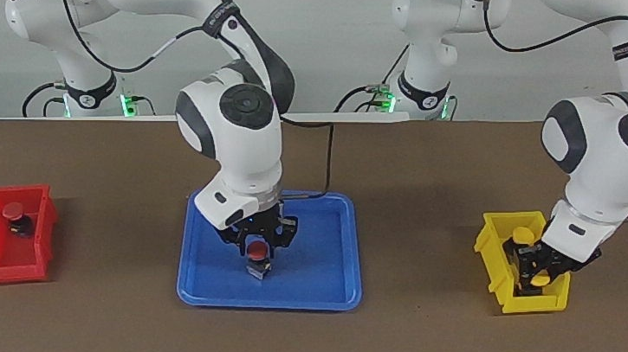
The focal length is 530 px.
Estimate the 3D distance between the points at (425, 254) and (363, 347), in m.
0.242
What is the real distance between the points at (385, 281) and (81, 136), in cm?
73.8
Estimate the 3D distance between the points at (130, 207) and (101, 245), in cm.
10.3
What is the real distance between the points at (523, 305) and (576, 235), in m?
0.241
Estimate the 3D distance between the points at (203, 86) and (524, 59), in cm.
162.1
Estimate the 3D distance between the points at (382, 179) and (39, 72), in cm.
132.5
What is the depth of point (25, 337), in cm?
92.4
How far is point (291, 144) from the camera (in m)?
1.206
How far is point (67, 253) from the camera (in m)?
1.024
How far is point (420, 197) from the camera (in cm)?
112.0
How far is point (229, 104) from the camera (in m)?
0.659
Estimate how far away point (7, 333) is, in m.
0.927
